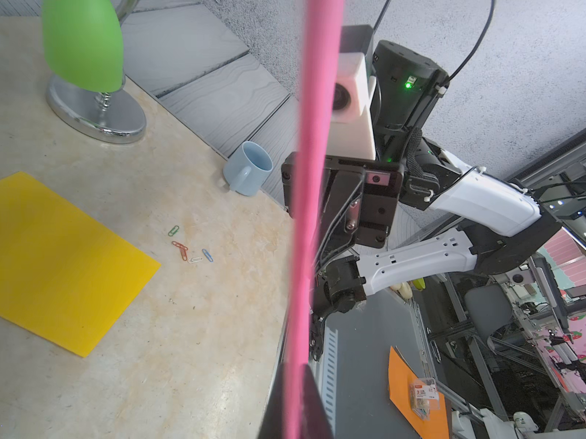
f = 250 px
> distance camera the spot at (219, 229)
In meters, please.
approximately 0.500 m
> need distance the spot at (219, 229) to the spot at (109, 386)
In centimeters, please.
approximately 28.9 cm
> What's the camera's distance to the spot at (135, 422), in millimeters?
approximately 260 mm
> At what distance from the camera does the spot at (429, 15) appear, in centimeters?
approximately 51.0 cm
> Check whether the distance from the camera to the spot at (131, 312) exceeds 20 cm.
yes
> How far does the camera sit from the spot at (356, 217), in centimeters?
approximately 20.4 cm
